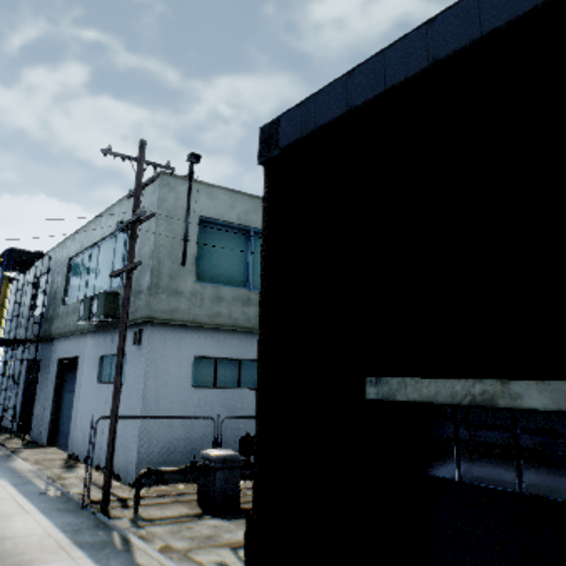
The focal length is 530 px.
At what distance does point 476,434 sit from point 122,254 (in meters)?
16.7

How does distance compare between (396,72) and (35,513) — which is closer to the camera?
(396,72)

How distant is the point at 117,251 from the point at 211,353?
233 inches

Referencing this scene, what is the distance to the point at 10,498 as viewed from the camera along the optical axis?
14404 mm

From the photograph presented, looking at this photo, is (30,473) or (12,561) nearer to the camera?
(12,561)

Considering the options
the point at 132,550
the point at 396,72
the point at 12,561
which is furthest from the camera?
the point at 132,550

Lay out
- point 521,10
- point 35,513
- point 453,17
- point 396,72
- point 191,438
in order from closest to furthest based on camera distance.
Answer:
point 521,10, point 453,17, point 396,72, point 35,513, point 191,438

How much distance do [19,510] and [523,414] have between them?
41.2 feet

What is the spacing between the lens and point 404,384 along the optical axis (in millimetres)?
5602

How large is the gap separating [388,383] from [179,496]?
11795 mm

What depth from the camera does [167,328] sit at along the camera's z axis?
57.4 ft

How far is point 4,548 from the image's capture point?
1038cm

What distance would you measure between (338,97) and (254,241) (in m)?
15.3

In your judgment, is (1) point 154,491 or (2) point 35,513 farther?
(1) point 154,491

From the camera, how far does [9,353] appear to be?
35671 millimetres

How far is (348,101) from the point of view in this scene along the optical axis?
471 cm

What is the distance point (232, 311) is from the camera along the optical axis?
1889cm

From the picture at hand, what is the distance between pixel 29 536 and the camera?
11.2 meters

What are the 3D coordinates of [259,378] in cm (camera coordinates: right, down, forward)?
(-36, 130, 773)

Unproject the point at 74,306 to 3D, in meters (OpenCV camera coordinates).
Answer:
(-9.50, 0.96, 23.90)

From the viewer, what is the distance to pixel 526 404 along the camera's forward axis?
181 inches

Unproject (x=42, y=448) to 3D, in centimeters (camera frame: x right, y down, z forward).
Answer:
(-1082, 725, 2421)

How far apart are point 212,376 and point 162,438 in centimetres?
258
